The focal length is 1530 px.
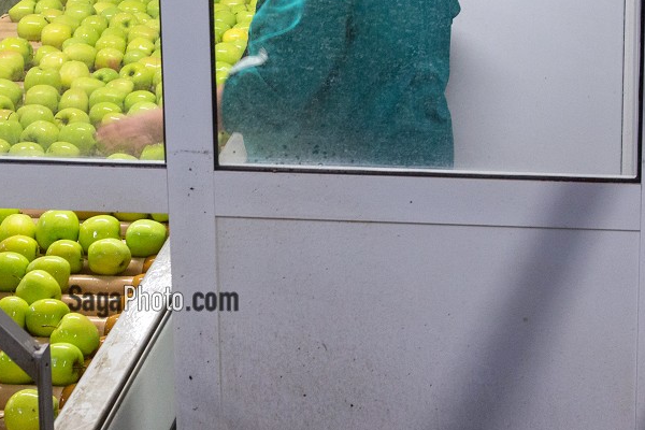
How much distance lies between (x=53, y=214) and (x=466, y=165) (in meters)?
0.91

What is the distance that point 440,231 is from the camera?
2.54m

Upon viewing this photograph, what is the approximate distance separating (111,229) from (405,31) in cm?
84

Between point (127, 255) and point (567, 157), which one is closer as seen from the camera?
point (567, 157)

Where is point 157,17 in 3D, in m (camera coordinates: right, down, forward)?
(-0.28, -0.34, 2.64)

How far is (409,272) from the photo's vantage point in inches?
101

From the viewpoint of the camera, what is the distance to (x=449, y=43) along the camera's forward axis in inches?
97.2

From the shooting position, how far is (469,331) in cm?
259

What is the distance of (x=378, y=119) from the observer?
2.52 meters

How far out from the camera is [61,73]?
113 inches

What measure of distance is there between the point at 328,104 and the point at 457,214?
275 millimetres

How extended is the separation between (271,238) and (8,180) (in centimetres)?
49

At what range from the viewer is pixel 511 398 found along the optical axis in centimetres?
262

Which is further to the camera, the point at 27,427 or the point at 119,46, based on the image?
the point at 119,46

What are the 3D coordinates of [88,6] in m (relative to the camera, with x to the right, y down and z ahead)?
(-0.43, -0.39, 2.83)

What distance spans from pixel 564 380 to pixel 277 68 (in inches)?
27.7

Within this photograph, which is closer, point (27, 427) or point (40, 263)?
point (27, 427)

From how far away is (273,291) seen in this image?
8.58 ft

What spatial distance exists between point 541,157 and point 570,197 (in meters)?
0.08

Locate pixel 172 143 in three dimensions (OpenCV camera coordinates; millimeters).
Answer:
(-249, -119, 2548)

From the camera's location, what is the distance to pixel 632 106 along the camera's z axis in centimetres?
245
